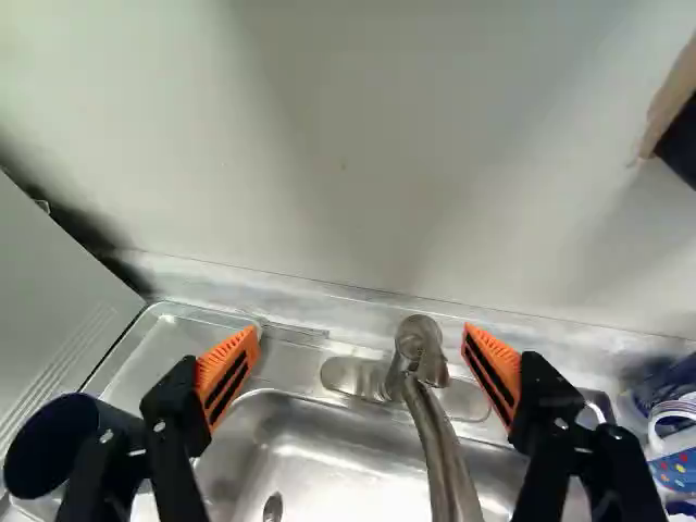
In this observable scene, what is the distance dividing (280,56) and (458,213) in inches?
8.34

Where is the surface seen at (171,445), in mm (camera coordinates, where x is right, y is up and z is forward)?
(-71, -66, 98)

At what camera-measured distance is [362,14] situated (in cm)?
17.2

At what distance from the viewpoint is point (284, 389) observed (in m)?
0.419

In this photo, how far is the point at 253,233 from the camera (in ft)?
1.228

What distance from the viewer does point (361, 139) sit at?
0.237 meters

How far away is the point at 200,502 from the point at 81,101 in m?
0.399

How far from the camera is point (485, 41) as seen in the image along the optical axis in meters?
0.169

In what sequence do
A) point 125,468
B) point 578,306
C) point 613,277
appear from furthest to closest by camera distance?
point 578,306, point 613,277, point 125,468

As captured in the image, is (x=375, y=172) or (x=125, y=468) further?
(x=375, y=172)

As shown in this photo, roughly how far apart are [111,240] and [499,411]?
638mm

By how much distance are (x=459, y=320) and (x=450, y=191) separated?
0.210 meters

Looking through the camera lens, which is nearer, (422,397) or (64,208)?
(422,397)

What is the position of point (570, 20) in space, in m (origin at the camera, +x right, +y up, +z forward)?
(0.130, 0.154, 0.151)

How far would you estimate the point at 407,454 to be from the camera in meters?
0.487

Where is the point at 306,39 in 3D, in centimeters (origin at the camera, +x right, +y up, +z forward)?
(-3.8, 17.1, 18.9)

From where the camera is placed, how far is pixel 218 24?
19.2 centimetres

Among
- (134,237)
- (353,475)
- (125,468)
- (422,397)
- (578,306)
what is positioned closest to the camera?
(125,468)

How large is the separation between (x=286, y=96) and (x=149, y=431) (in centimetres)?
24.6

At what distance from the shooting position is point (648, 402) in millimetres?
349

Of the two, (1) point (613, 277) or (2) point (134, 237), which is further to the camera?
(2) point (134, 237)

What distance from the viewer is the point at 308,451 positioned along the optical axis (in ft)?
1.698

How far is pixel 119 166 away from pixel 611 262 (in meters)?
0.599
